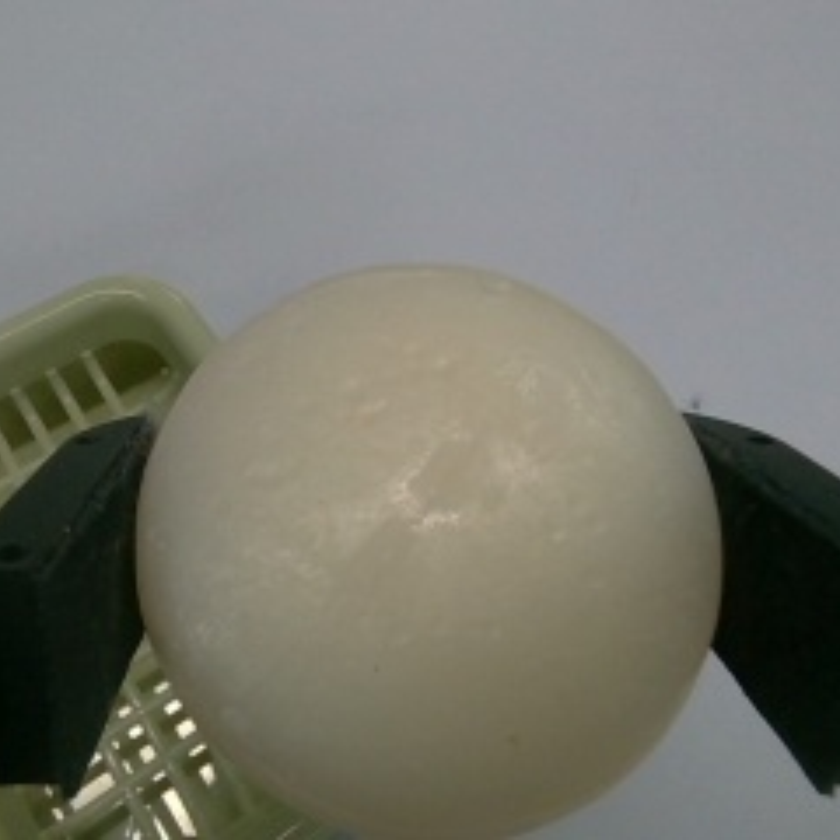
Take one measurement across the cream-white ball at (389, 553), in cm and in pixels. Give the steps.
Physical span ≈ 6.2 cm
Opposite edges: (138, 553), (719, 553)
Span in pixels = 719 - 138 = 581 px
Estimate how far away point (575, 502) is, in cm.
7.3
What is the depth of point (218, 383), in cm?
8.4
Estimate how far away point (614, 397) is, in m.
0.08
